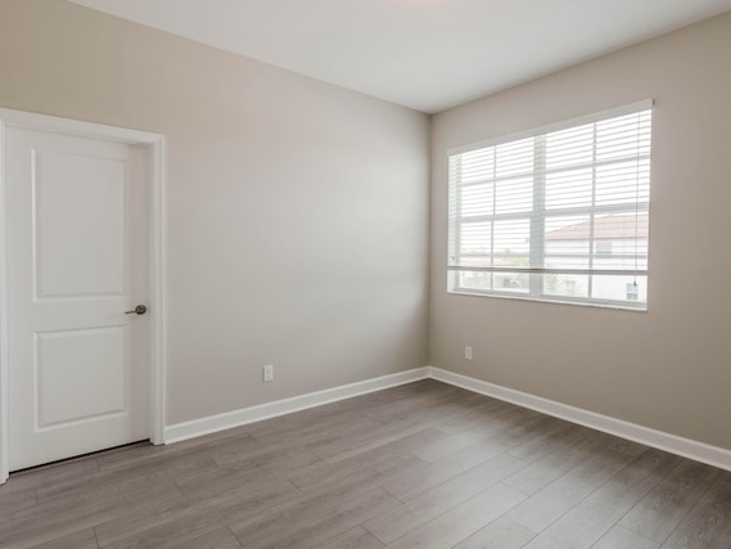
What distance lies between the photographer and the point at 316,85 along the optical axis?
3.74 m

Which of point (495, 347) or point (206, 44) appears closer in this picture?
point (206, 44)

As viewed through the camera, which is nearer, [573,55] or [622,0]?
[622,0]

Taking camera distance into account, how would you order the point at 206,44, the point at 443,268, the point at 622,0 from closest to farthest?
the point at 622,0 < the point at 206,44 < the point at 443,268

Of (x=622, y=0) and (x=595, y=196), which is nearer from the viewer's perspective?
(x=622, y=0)

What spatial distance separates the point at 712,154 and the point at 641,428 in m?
1.91

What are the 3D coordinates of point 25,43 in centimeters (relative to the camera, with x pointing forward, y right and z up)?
(254, -196, 134)

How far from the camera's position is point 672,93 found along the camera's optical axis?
9.42ft

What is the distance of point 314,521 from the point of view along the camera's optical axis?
218 centimetres

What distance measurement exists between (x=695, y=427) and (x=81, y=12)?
15.4 ft

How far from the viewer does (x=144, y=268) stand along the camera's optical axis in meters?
3.03

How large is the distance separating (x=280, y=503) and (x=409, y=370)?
2.41 meters

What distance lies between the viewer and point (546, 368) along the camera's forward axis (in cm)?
362

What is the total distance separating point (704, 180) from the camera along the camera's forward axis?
274cm

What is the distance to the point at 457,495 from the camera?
2399mm

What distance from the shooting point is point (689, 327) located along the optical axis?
111 inches

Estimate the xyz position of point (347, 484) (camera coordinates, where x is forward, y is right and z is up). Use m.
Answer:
(2.53, -0.10, -1.22)

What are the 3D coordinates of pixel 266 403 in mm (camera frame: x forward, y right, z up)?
(3553, -806, -1050)

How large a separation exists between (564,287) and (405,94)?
7.42 ft

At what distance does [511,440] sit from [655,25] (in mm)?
2964

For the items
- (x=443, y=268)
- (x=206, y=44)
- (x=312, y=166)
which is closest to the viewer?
(x=206, y=44)

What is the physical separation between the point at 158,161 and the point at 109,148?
0.29 m

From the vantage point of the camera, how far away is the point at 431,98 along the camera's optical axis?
13.6 ft
